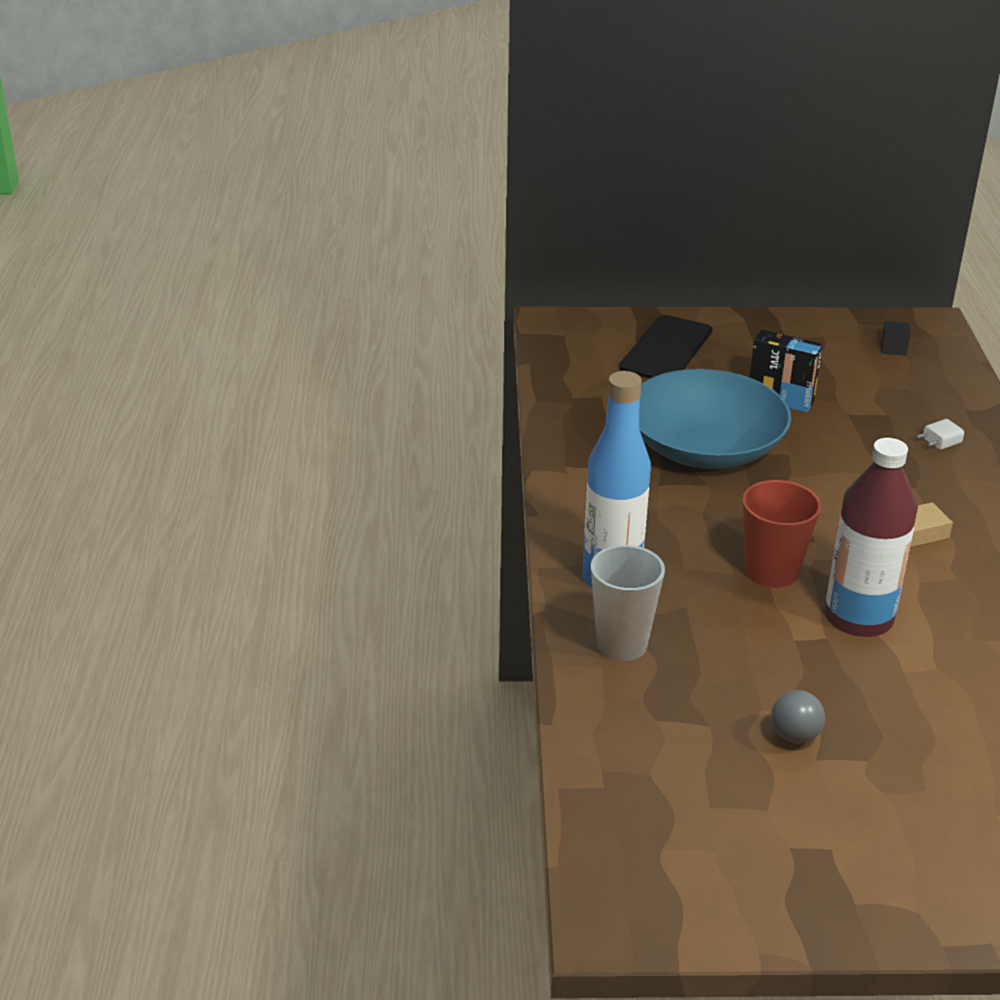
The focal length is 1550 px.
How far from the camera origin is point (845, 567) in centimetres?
146.7

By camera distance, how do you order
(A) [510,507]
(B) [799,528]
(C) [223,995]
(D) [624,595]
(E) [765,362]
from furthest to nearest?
(A) [510,507]
(C) [223,995]
(E) [765,362]
(B) [799,528]
(D) [624,595]

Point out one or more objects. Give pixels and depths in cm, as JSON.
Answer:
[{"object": "charger", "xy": [942, 434], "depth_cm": 176.2}, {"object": "bottle", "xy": [872, 545], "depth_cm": 143.6}]

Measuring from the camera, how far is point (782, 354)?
1.805 meters

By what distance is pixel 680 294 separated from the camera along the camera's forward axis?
2.100 m

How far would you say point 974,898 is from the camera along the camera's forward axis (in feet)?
4.054

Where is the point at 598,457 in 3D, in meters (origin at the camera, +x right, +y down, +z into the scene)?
(0.094, -0.040, 1.474)

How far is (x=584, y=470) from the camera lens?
172.7cm

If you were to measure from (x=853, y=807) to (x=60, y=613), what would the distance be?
5.499ft

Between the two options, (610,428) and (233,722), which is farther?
(233,722)

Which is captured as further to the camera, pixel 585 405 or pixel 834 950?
pixel 585 405

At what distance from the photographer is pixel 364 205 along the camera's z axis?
13.048ft

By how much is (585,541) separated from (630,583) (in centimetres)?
8.4

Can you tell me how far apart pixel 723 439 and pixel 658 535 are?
0.202 metres

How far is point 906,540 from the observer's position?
1442 millimetres

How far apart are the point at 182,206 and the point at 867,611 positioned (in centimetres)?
286.8

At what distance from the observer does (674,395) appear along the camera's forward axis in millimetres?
1812

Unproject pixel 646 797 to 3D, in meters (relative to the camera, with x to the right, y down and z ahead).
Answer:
(0.125, 0.254, 1.321)
